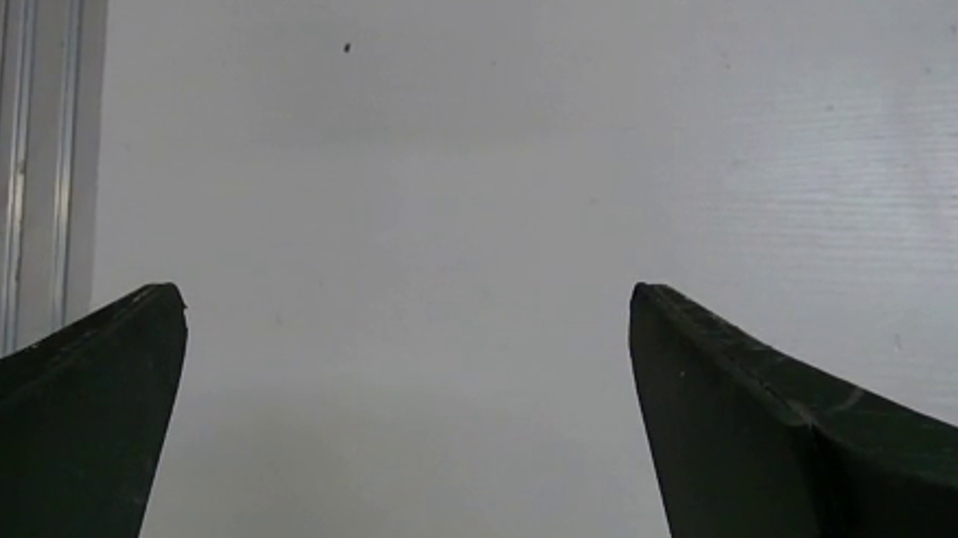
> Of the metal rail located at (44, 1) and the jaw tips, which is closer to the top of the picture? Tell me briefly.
The metal rail located at (44, 1) is nearer the top of the picture than the jaw tips.
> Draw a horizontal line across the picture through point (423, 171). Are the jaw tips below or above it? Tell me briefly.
The jaw tips appear below point (423, 171) in the picture.
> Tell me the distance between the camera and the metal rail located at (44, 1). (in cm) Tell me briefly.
Approximately 46.9 cm.
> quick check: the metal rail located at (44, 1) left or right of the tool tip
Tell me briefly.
Left, no doubt.
